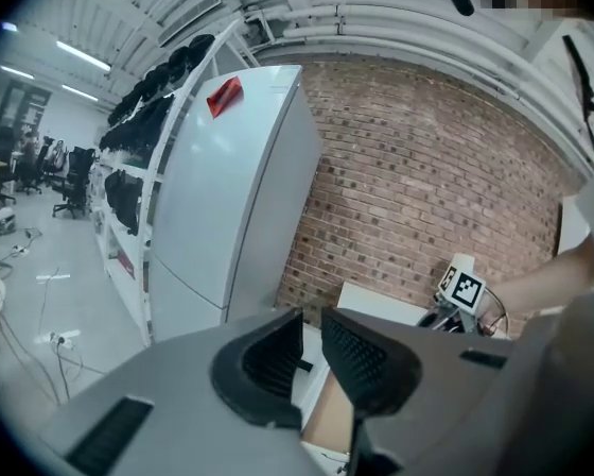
point (174,267) observed depth (centimeters): 54.8
point (412,296) observed depth (centimeters): 80.4
the brick wall at (424,200) observed depth (centimeters): 75.7
